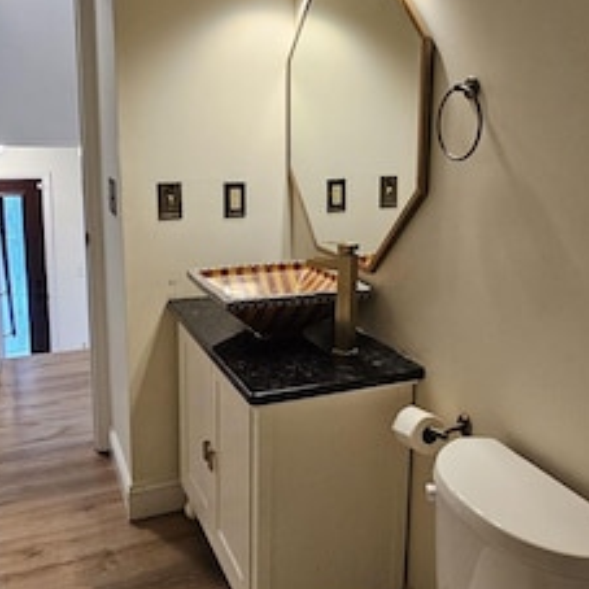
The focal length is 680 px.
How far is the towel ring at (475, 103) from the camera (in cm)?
152.7
